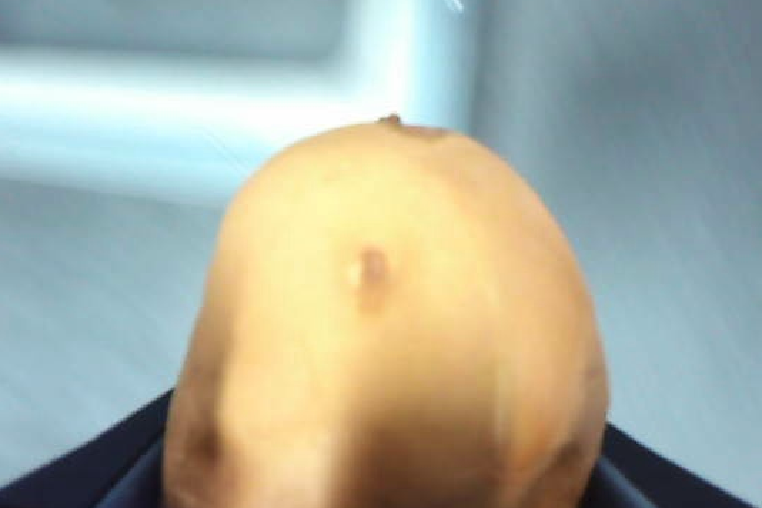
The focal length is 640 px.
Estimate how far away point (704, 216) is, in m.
0.261
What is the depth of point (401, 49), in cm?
29.3
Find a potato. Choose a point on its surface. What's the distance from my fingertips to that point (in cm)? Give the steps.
Where the fingertips would meet: at (373, 383), depth ≈ 13.4 cm
Potato: at (393, 383), depth ≈ 7.2 cm
Ahead = object depth - fingertip depth = 7.2 - 13.4 = -6.2 cm
Right of the fingertips ≈ 0.2 cm
Down from the fingertips ≈ -1.2 cm
Total distance = √(ahead² + right² + down²) = √((-6.2)² + 0.2² + (-1.2)²) = 6.3 cm
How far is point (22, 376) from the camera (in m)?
0.346
